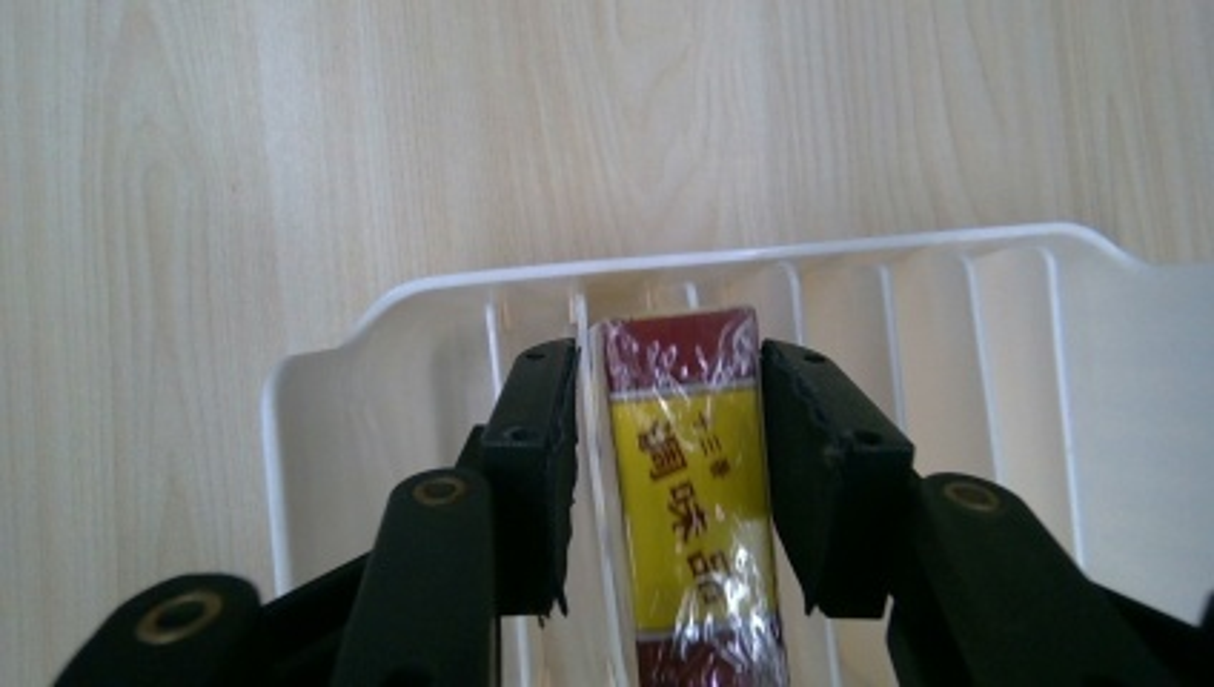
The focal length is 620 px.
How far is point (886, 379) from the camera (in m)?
0.226
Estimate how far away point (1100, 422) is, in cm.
20.1
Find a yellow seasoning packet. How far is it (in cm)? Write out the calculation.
Position in the image: (680, 362)
Opposite edges: (626, 509), (765, 495)
Apparent size = √((765 - 626)² + (509 - 495)²) = 140 px
Physical size ≈ 2.0 cm
Distance = focal length × physical size / apparent size = 620 × 2.0 / 140 = 8.9 cm
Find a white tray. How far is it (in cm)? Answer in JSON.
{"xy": [1023, 342], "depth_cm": 22.9}
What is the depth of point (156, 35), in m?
0.205
